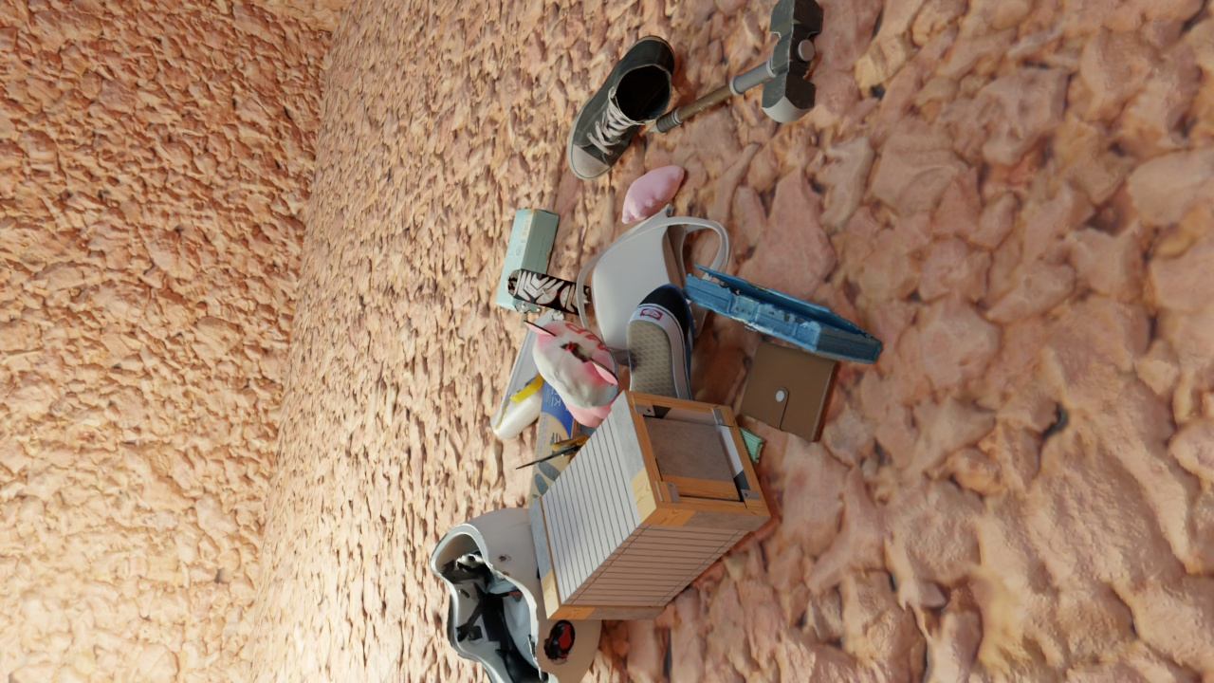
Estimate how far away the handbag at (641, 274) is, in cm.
111.0
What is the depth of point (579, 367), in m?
1.05
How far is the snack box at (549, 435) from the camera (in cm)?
124.2
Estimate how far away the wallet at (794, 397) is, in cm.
93.0
